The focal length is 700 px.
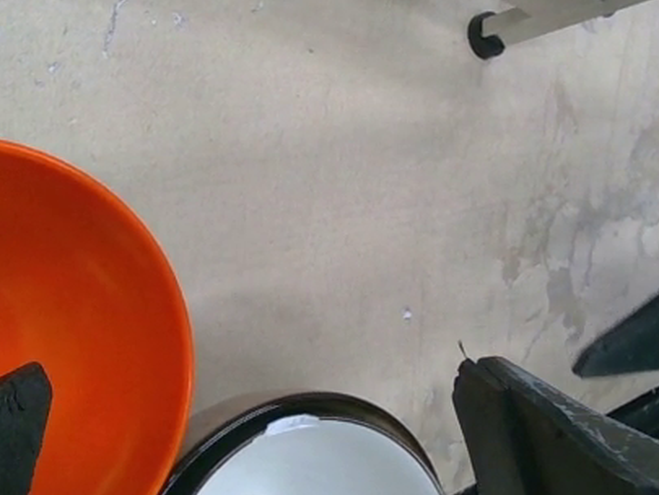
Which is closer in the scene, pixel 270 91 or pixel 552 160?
pixel 270 91

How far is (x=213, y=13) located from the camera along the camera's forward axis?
0.894 ft

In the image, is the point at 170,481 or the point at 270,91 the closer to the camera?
the point at 170,481

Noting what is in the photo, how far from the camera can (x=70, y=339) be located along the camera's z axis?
0.191 meters

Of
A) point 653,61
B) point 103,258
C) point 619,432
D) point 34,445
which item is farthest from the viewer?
point 653,61

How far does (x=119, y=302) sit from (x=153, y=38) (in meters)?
0.116

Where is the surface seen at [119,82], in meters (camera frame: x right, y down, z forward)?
(-0.075, -0.059, 0.248)

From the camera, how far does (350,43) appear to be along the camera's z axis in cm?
31.4

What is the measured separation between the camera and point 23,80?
228 mm

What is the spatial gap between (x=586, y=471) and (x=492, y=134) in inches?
11.78

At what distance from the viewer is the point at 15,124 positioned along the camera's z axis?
0.743 feet

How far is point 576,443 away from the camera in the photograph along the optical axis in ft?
0.317

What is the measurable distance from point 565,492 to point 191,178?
198mm

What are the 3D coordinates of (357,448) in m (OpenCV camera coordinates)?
(0.008, 0.064, 0.222)

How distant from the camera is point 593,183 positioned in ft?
1.413

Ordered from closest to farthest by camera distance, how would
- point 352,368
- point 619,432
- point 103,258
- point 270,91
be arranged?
point 619,432
point 103,258
point 270,91
point 352,368

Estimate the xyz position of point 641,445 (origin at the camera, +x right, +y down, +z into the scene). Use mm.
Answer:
(43, 27, 96)

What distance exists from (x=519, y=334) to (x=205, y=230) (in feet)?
0.649

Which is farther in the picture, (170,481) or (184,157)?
(184,157)

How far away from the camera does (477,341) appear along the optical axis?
1.192ft

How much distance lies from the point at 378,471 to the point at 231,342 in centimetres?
8.1

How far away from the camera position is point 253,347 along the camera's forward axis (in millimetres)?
281

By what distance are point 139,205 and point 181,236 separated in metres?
0.020
